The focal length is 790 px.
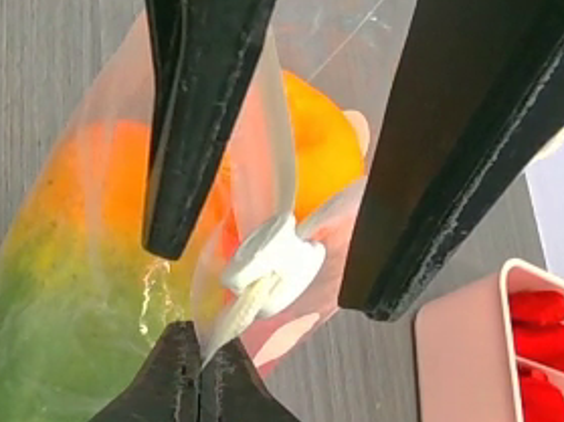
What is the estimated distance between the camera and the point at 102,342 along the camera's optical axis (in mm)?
169

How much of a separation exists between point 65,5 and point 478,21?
390mm

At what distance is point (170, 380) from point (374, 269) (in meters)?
0.04

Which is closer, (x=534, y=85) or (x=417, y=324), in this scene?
(x=534, y=85)

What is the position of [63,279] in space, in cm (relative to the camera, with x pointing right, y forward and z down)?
(-5.1, 18.1, 1.6)

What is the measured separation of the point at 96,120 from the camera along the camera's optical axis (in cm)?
20.6

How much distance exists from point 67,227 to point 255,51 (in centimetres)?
10.0

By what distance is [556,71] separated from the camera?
107 millimetres

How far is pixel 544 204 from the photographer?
0.77 m

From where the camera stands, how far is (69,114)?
1.427 ft

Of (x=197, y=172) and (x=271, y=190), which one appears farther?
(x=271, y=190)

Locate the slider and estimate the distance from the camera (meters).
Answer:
(275,269), 0.125 meters

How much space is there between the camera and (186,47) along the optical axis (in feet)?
0.35

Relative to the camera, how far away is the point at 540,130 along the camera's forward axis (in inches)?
4.46

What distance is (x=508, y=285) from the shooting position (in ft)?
1.78

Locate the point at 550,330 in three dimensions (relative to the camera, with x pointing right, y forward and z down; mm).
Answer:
(182, 551, 82)

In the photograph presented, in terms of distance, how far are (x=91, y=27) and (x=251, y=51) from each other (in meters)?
0.39

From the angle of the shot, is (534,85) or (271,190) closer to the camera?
(534,85)
